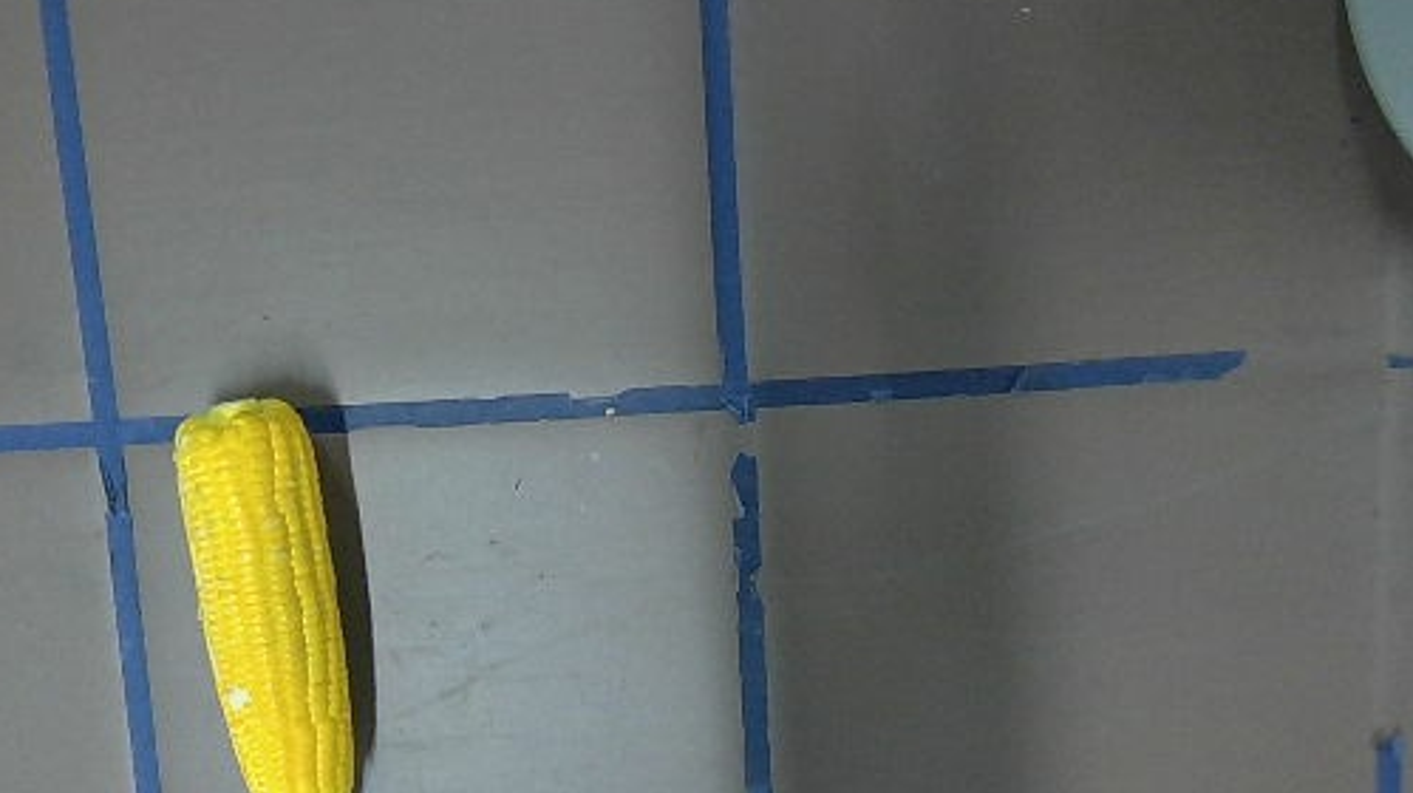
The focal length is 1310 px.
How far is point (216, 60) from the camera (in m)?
0.486
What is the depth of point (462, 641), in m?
0.516
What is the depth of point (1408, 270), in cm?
47.8
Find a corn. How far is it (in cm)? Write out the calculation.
Pixel: (247, 474)
Edge pixels: (211, 651), (342, 630)
Size in the image = √((342 - 211)² + (651 - 630)²) = 133 px
Physical size ≈ 4.7 cm
Depth = focal length × physical size / size in the image = 1310 × 4.7 / 133 = 46.3 cm
